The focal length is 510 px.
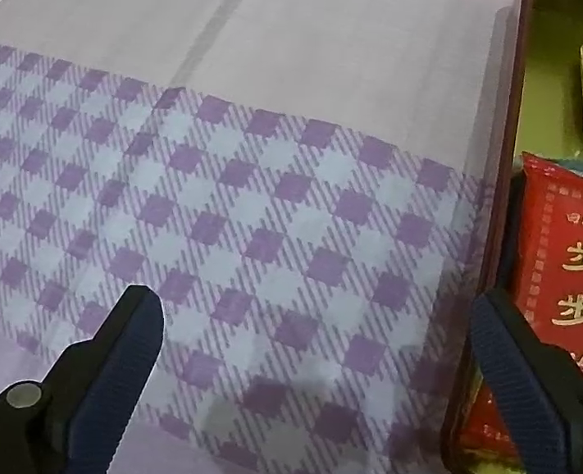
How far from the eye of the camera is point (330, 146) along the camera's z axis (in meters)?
0.207

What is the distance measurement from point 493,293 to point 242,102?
0.153 m

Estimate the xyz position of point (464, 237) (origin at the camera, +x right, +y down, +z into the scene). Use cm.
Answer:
(6.7, 0.1, 18.8)

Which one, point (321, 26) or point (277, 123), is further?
point (321, 26)

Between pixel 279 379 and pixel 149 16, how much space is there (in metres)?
0.201

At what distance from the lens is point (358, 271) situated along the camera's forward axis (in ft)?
0.610

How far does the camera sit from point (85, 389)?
0.257 feet

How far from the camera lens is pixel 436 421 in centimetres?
16.3

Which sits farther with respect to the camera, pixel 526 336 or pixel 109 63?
pixel 109 63

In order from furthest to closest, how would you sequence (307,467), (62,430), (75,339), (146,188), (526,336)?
(146,188)
(75,339)
(307,467)
(526,336)
(62,430)

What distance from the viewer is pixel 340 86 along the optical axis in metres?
0.219

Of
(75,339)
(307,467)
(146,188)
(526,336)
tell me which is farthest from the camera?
(146,188)

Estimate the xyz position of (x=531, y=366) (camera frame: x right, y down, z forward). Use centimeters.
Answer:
(4.3, 2.5, 8.2)

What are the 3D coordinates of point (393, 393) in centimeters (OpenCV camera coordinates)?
(3.5, 5.5, 16.9)

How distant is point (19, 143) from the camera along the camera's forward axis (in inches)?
8.98

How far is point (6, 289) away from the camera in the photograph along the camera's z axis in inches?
7.84

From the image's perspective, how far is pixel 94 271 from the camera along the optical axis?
0.652 feet

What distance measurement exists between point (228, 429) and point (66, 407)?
0.104 metres

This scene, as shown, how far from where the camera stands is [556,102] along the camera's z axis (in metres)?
0.206

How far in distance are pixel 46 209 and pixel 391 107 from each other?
0.163 metres

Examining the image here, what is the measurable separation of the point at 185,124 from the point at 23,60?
123mm

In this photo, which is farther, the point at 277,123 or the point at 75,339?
the point at 277,123

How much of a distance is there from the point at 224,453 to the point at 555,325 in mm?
119
